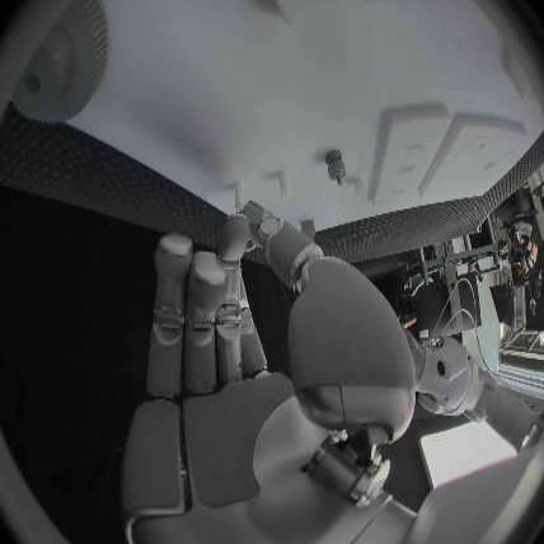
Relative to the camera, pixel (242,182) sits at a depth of 14.1 cm.
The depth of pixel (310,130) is 9.7 cm.
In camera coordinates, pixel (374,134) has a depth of 9.5 cm.
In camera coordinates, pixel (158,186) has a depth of 12.4 cm.
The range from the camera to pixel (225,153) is 10.8 cm.
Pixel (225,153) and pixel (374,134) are 10.7 cm apart.
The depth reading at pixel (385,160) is 11.5 cm.
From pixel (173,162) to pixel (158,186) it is 3.6 cm.
